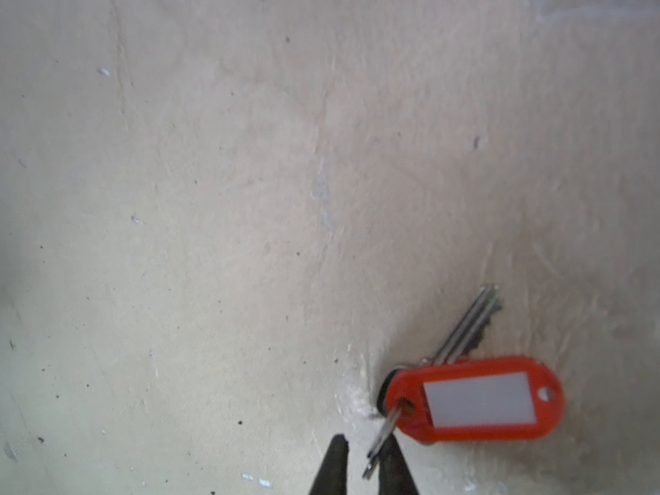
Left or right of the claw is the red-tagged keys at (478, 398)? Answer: Right.
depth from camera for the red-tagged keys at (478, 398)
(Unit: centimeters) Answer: 9.3 cm.
